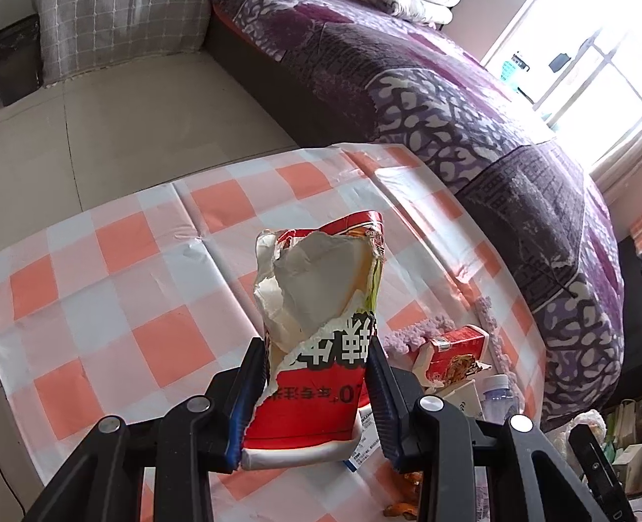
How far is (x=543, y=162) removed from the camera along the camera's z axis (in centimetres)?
64.7

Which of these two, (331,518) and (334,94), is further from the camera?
(334,94)

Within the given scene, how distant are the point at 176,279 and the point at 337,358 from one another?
0.711 ft

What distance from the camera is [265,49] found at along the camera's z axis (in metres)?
0.719

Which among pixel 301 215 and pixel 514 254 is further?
pixel 514 254

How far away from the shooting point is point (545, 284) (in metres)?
0.453

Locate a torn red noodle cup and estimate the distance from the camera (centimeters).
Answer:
[318,334], 10.0 centimeters

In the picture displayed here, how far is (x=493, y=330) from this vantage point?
13.93 inches

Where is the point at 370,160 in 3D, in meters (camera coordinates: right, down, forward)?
(0.076, -0.156, 0.456)

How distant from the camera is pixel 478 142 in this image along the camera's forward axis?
20.02 inches

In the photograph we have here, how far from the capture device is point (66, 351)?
189 millimetres

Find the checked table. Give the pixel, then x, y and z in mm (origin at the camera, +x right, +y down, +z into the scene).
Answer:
(122, 299), at (-179, 34, 233)

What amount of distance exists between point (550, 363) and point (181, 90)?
1251 mm

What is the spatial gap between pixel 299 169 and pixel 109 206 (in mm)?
241

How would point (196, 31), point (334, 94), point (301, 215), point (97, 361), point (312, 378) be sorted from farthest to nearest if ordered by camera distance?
point (196, 31), point (334, 94), point (301, 215), point (97, 361), point (312, 378)

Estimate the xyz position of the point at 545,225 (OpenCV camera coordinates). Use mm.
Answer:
(414, -69, 454)

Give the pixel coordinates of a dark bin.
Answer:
(14, 63)

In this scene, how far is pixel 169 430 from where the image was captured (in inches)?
2.40

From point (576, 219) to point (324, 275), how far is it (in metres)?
0.813

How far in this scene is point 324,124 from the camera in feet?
2.319
